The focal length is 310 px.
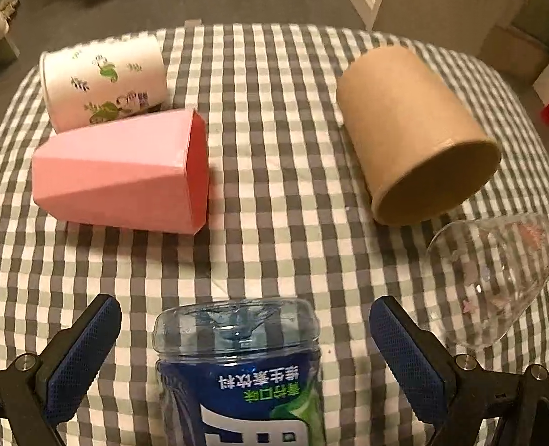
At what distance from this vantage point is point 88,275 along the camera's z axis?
0.511ft

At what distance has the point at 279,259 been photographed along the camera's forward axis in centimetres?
17.5

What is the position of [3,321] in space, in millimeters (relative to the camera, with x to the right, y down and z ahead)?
(-175, 68, 133)

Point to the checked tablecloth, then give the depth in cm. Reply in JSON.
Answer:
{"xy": [266, 189], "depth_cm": 19.1}

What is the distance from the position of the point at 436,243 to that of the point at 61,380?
216mm

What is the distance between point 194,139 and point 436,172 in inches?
5.96

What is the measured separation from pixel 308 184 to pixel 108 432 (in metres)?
0.20

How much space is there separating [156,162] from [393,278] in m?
0.15

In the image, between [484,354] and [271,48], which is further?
[271,48]

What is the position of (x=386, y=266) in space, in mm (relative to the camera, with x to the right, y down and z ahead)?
(70, 27, 180)

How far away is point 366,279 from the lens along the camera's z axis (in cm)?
17.6

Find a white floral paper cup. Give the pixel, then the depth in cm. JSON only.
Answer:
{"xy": [102, 84], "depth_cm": 15.2}

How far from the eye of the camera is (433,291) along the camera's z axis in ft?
0.58

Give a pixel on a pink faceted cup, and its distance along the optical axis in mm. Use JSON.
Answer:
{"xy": [121, 174], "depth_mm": 125}

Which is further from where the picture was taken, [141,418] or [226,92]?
[226,92]

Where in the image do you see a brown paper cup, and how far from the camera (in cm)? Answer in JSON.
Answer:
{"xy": [414, 134], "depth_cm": 13.0}

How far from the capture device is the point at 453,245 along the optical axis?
191mm

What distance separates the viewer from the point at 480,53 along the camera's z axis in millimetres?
1099

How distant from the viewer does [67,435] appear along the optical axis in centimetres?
11.6

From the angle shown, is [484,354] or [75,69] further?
[484,354]

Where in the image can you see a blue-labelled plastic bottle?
(241, 407)

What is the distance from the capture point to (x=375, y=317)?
0.11 meters
